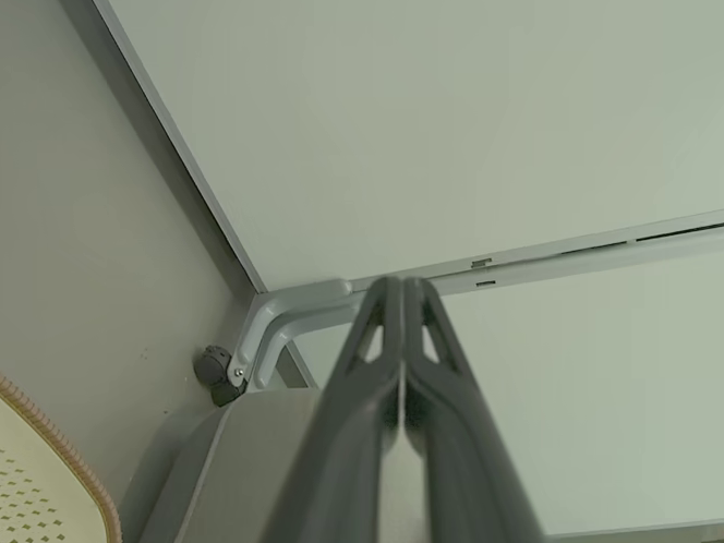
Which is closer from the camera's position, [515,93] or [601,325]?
[515,93]

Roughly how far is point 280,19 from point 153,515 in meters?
0.653

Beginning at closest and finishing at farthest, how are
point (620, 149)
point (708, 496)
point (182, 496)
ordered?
point (182, 496)
point (620, 149)
point (708, 496)

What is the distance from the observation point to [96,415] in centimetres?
67.6

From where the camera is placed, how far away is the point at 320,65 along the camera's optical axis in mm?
741

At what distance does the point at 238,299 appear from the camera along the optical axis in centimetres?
105.9

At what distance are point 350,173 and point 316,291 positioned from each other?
0.814 ft

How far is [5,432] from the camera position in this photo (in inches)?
16.90

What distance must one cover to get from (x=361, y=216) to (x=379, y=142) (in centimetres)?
13.7

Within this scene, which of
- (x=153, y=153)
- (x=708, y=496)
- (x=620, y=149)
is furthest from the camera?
(x=708, y=496)

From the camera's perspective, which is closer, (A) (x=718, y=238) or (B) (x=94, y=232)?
(B) (x=94, y=232)

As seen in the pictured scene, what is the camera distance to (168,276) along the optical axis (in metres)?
0.865

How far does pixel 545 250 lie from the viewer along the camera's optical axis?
2.975ft

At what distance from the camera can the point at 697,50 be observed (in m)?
0.675

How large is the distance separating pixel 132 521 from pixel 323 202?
528 mm

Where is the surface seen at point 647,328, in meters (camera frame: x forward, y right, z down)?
(0.992, 0.545, 0.110)

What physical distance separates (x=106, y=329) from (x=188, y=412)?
8.03 inches

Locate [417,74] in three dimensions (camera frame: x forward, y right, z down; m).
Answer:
(0.736, 0.078, -0.274)

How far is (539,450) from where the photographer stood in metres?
1.260

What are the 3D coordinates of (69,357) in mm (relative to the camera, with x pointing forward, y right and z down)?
(654, -352, 103)

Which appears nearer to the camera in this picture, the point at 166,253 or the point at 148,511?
the point at 148,511

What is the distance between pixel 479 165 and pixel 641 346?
526 millimetres

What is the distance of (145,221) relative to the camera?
831 mm
